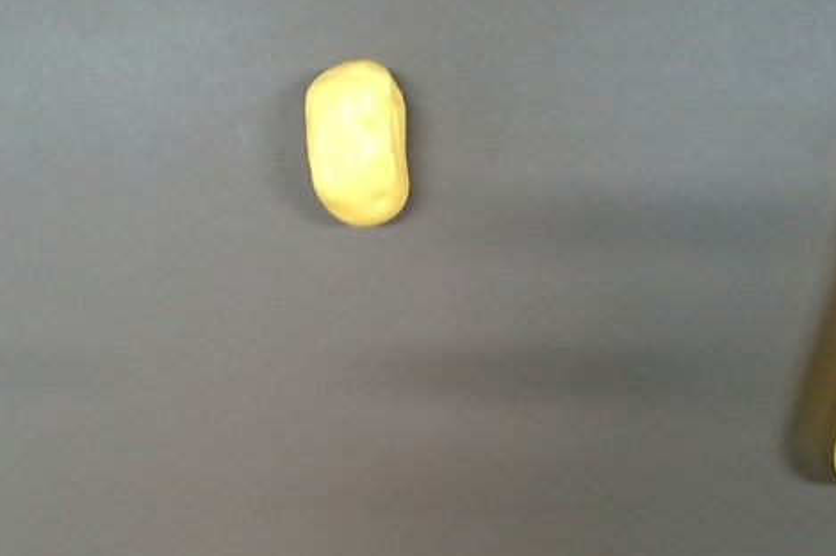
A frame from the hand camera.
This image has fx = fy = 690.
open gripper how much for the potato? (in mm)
Approximately 53 millimetres.

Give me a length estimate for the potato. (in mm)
Approximately 89 millimetres.

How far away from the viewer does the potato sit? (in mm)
Approximately 370 millimetres.

